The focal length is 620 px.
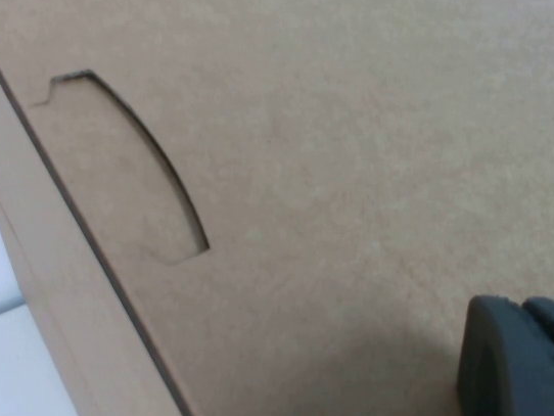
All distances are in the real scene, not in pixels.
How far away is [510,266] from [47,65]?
4.69 inches

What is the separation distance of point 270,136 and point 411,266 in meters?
0.045

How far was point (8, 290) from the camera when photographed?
436 millimetres

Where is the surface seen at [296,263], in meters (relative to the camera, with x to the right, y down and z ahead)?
(0.004, 0.011, 0.127)

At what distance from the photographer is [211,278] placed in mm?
123

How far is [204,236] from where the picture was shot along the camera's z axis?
12.9cm

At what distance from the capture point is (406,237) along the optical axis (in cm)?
13.4

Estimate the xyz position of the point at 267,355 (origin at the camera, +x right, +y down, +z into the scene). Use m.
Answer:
(-0.002, 0.027, 0.115)

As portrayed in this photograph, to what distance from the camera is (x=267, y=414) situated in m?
0.108

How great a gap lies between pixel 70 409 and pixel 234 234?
31.0 cm

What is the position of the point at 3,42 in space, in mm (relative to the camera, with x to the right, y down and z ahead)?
(-69, -42, 160)

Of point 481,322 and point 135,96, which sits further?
point 135,96

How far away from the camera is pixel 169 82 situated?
156 mm

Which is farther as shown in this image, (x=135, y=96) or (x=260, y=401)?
(x=135, y=96)

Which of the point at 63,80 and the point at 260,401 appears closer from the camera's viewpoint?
the point at 260,401

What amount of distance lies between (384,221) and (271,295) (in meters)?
0.032

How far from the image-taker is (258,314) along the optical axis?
120mm

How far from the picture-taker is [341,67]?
0.526 feet

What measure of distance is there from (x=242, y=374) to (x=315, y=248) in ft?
0.103

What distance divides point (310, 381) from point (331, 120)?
6.6cm

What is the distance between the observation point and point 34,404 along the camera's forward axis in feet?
1.281
